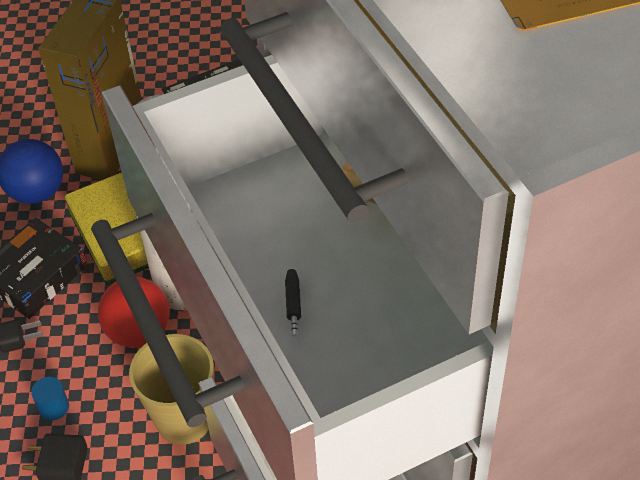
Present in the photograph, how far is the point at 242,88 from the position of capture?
2.396 feet

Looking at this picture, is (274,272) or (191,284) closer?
(191,284)

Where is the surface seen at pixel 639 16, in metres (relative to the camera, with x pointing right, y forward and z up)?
(0.143, 0.530, 0.100)

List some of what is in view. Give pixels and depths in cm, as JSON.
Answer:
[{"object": "box", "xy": [82, 75], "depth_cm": 112.6}, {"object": "plug", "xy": [293, 299], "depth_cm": 70.3}]

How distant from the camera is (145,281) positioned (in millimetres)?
1098

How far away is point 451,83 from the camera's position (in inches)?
19.98

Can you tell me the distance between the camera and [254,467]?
0.913m

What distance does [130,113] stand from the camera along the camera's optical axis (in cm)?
68.0

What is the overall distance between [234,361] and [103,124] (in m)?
0.629

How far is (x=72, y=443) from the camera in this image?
1028mm

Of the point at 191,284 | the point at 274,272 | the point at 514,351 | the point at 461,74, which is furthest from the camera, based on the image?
the point at 274,272

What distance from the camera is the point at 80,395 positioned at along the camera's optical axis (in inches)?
42.84

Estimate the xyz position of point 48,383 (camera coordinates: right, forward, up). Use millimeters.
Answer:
(-244, 1062, -129)

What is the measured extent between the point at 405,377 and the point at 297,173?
0.170 meters

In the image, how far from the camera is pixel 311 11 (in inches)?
23.25

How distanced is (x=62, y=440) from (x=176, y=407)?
0.121 metres

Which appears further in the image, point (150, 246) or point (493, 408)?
point (150, 246)

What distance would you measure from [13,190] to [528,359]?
0.753 metres
